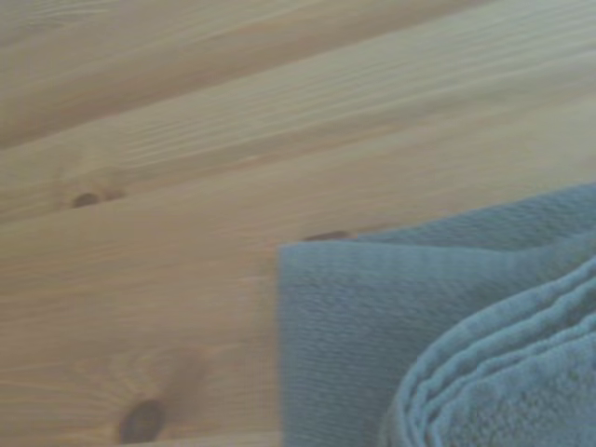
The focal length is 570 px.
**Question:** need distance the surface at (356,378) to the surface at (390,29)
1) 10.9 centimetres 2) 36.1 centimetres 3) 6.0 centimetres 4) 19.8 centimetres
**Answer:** 4) 19.8 centimetres

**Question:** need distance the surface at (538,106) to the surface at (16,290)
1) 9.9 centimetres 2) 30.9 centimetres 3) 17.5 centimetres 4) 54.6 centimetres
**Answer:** 2) 30.9 centimetres

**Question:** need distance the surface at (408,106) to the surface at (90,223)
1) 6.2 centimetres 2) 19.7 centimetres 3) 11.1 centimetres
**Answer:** 2) 19.7 centimetres

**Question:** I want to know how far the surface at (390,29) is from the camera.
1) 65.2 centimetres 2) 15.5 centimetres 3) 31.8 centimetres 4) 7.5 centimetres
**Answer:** 3) 31.8 centimetres

